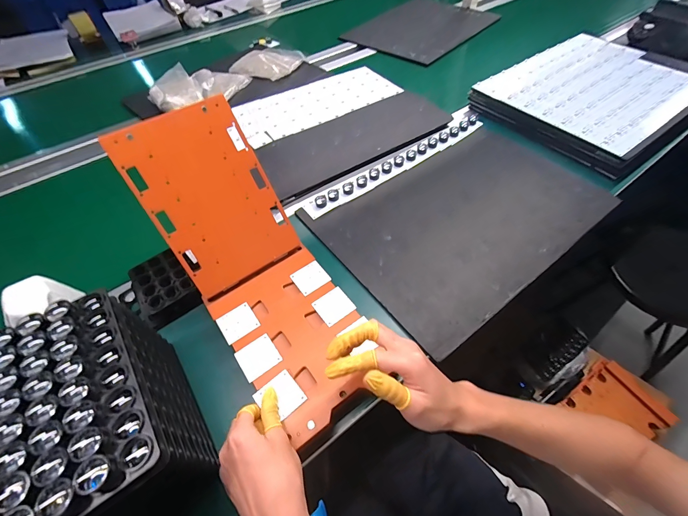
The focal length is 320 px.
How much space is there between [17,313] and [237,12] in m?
1.35

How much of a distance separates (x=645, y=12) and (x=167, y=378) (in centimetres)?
167.3

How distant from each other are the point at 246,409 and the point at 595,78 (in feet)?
3.29

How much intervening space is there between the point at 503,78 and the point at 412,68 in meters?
0.31

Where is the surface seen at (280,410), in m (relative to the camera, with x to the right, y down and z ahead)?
(-0.074, 0.177, 0.369)

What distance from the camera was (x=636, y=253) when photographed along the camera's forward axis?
1328mm

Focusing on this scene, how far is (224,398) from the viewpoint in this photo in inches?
16.60

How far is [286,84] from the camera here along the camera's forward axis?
0.89 meters

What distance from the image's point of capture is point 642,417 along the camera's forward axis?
2.604 feet

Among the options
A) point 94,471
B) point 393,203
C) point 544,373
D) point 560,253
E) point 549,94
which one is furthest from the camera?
point 544,373

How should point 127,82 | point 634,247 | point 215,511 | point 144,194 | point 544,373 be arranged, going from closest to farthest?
point 215,511 → point 144,194 → point 544,373 → point 127,82 → point 634,247

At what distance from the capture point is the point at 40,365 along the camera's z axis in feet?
0.90

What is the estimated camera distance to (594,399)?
829 mm

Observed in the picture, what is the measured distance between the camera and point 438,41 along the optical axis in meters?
1.00

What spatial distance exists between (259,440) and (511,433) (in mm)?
263

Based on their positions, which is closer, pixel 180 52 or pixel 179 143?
pixel 179 143

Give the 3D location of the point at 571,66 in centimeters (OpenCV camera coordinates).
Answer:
(55.8, -47.0, 78.0)

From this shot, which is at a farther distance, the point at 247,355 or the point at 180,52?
the point at 180,52

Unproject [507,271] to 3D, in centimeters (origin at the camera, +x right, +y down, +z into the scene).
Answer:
(26.1, 2.1, 50.6)

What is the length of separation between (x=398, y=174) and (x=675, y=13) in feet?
3.88

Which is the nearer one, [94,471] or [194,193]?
[94,471]

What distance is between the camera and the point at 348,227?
0.57m

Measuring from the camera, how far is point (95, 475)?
0.23 meters
